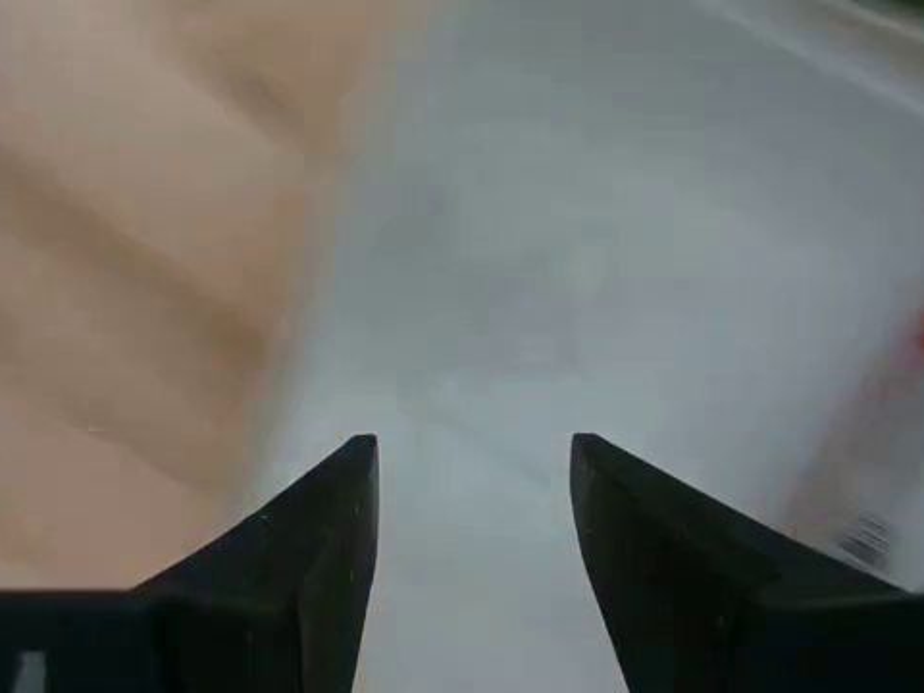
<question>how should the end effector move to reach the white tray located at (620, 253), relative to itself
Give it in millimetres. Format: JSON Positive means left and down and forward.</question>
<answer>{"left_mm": -40, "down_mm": -23, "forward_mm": 62}</answer>
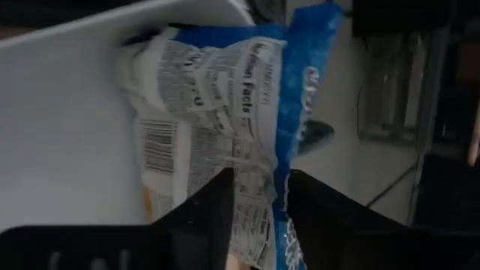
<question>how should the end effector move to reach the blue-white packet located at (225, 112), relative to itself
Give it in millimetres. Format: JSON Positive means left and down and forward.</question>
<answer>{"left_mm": 17, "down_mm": -29, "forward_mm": 7}</answer>
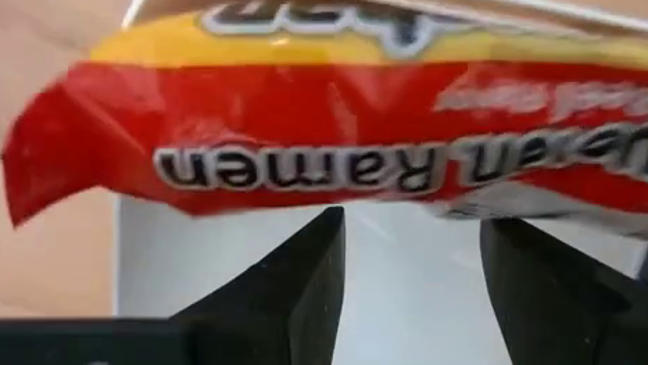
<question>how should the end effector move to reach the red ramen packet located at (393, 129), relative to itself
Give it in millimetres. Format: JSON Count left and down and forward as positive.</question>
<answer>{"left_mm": 8, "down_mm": -37, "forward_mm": -39}</answer>
